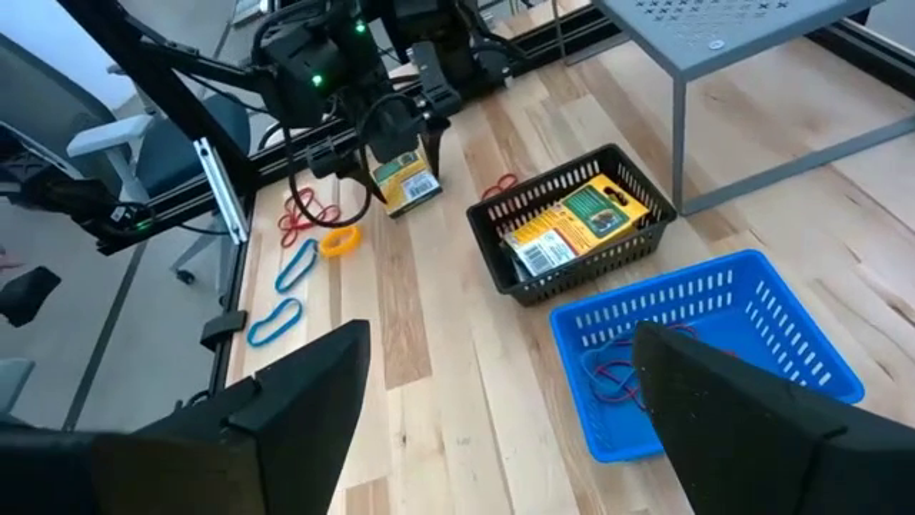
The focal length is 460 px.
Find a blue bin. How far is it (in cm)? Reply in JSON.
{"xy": [725, 295], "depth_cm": 34.8}
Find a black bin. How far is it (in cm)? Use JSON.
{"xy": [503, 212], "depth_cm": 45.4}
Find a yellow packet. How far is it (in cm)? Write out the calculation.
Pixel: (598, 213)
Endpoints: (524, 262), (628, 194)
Size in pixels = sqrt((628 - 524)**2 + (262 - 194)**2) = 124 px
Physical size ~ 11.7 cm
Distance from the camera = focal length * physical size / size in pixels = 460 * 11.7 / 124 = 43.4 cm
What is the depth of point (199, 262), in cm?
206.8
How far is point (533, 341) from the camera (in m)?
0.401
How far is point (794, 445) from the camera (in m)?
0.061
